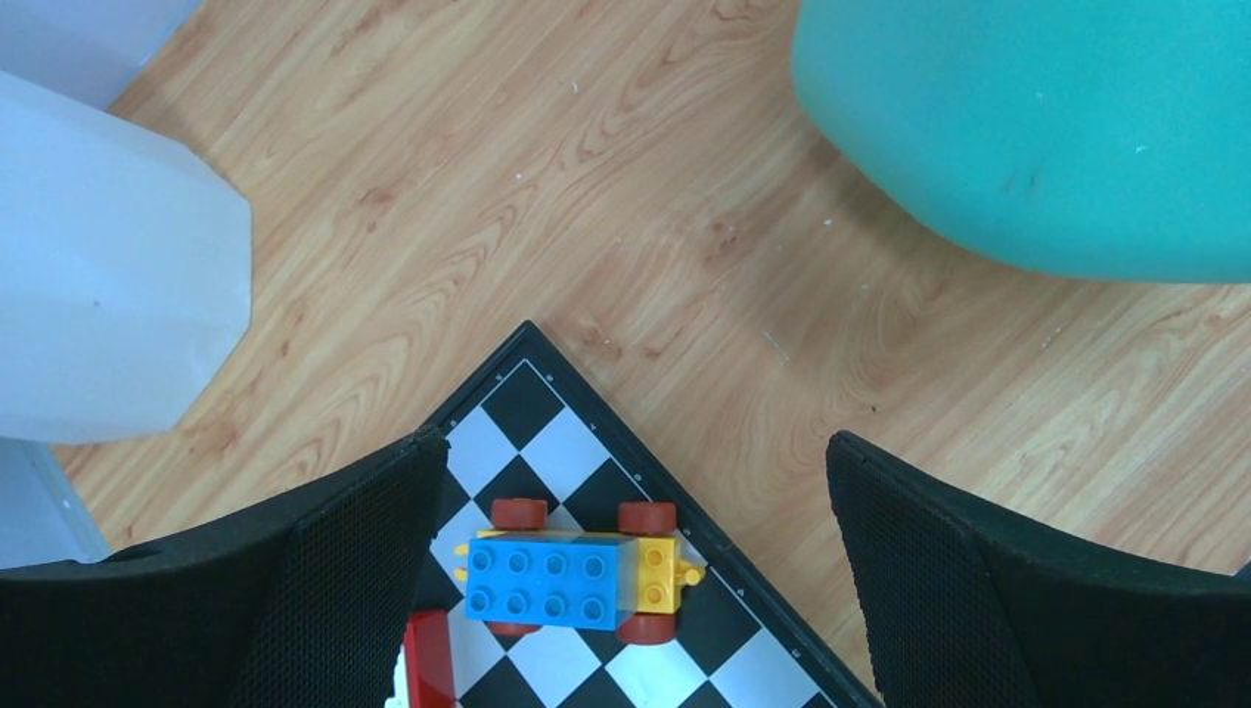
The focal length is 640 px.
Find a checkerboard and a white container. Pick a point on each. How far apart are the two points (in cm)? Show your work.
Checkerboard: pixel (545, 446), depth ≈ 33.2 cm
White container: pixel (123, 220), depth ≈ 34.6 cm
Difference across the image ≈ 26.4 cm
Depth difference = 34.6 − 33.2 = 1.4 cm
Total distance = √(difference across the image² + depth difference²) = √(26.4² + 1.4²) = 26.4 cm
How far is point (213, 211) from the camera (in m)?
0.40
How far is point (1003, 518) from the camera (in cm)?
9.3
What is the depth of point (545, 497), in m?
0.33
